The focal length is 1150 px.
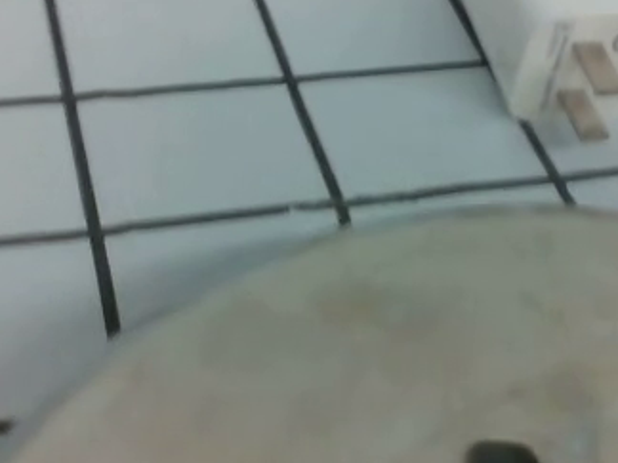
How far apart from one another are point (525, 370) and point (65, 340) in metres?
0.081

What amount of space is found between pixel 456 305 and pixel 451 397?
17 millimetres

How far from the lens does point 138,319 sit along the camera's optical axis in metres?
0.198

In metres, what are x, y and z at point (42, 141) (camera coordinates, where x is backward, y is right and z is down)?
(-0.228, -0.052, -0.018)

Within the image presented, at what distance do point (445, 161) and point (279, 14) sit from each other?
58 mm

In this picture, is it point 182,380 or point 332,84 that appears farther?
point 332,84

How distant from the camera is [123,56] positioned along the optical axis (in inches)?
9.82

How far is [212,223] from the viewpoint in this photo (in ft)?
0.711

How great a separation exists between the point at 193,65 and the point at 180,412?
0.404ft

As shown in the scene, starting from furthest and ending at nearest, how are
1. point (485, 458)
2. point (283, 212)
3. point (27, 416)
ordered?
point (283, 212)
point (27, 416)
point (485, 458)

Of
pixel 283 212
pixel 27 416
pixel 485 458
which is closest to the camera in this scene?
pixel 485 458

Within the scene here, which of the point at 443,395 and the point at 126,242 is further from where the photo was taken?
the point at 126,242

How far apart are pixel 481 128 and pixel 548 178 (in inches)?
0.74

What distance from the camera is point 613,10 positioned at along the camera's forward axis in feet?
0.769

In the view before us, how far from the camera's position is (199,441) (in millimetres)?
138

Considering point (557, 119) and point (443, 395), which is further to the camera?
point (557, 119)

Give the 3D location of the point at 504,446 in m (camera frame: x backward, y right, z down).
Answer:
(-0.143, 0.024, 0.027)

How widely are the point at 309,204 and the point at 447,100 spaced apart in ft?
0.157

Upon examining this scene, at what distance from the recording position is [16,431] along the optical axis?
0.590 feet

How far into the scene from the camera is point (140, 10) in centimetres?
26.2

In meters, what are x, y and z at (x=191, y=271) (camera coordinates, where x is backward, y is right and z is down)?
(-0.207, -0.021, 0.007)

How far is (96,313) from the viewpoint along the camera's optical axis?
0.198 m

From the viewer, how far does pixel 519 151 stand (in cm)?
24.1
